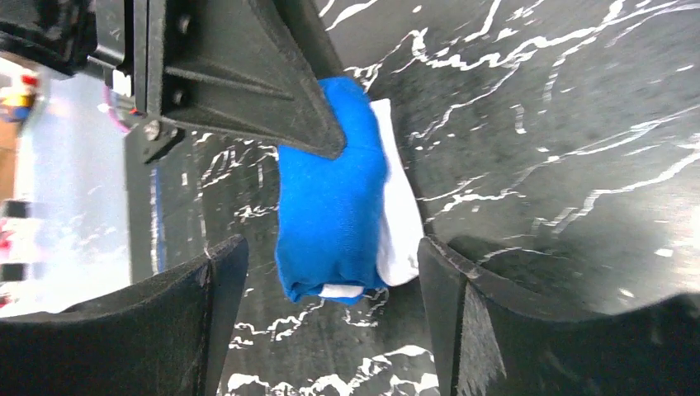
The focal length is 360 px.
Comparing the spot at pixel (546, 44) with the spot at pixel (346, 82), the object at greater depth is the spot at pixel (346, 82).
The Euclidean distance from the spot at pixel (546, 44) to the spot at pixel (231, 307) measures 6.4 in.
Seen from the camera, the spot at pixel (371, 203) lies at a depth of 6.1 in.
